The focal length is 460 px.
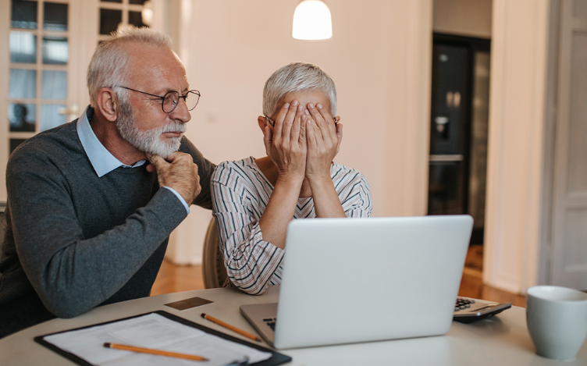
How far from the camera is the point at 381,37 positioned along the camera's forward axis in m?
4.32

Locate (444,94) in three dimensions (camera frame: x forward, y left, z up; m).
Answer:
(4.91, -1.60, 0.93)

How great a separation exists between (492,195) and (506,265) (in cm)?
51

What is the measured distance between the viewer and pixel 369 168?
4.39m

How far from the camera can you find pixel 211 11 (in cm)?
375

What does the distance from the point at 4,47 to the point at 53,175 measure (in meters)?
3.47

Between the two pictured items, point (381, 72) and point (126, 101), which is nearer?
point (126, 101)

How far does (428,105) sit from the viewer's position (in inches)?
162

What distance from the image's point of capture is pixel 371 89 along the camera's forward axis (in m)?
4.32

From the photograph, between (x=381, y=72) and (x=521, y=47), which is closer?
(x=521, y=47)

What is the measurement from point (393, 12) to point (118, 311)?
13.3ft

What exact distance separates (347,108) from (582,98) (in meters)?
1.84

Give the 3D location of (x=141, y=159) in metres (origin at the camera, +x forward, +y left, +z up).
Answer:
(1.30, 0.43, 0.07)

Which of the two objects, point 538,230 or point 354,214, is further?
point 538,230

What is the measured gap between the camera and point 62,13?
388 centimetres

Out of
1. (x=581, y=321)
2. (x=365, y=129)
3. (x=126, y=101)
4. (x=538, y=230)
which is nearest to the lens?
(x=581, y=321)

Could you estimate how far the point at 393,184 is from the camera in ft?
14.1

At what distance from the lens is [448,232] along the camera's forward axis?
2.34 feet

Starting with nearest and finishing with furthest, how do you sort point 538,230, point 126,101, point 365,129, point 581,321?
point 581,321 → point 126,101 → point 538,230 → point 365,129

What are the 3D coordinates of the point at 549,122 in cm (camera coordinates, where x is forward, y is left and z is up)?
(311, -171, 41)

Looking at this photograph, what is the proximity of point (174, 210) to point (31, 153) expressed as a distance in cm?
37

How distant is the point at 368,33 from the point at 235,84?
137 centimetres

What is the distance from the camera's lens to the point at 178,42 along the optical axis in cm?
382
